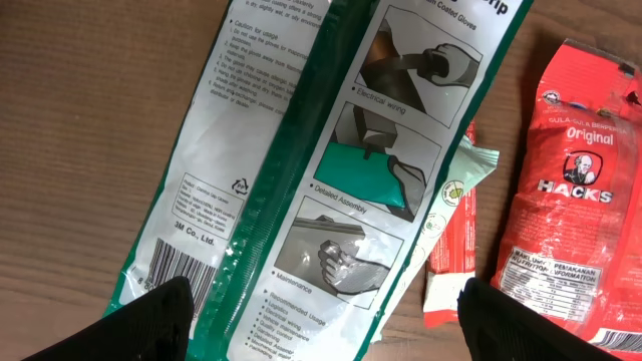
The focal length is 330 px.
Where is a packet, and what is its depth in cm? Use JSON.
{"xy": [282, 176], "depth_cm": 15.4}
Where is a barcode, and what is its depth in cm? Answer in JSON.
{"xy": [173, 264], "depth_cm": 16.6}
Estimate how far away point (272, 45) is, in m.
0.152
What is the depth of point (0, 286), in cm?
17.9
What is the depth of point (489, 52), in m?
0.150
